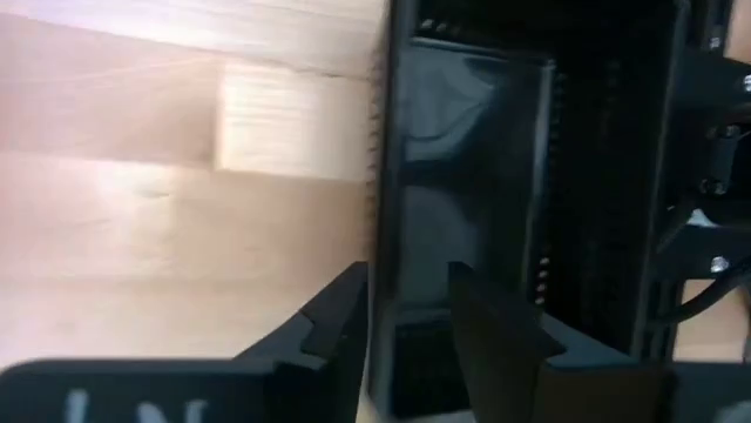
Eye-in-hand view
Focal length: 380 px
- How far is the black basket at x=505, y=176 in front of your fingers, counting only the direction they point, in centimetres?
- Approximately 9.0 centimetres.
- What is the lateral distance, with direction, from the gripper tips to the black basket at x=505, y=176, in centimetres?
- Around 5.4 centimetres to the right.
